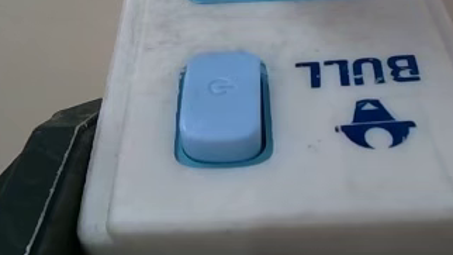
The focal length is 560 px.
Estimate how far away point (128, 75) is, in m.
0.082
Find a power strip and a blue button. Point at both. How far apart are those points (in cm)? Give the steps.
Power strip: pixel (303, 162), depth ≈ 7.0 cm
Blue button: pixel (218, 123), depth ≈ 7.1 cm
Gap in the image plane ≈ 1.2 cm
Depth gap = 7.1 - 7.0 = 0.1 cm
Total distance = sqrt(gap in the image plane^2 + depth gap^2) = sqrt(1.2^2 + 0.1^2) = 1.2 cm
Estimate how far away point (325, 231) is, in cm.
6.5
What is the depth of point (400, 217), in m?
0.065
